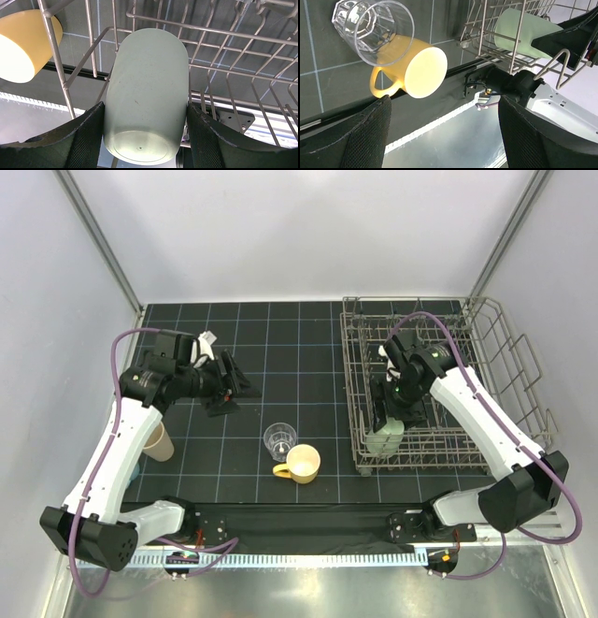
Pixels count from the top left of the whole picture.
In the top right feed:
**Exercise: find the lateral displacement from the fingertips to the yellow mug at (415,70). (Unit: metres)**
left 0.043 metres

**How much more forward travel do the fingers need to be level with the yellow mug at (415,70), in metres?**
roughly 0.129 metres

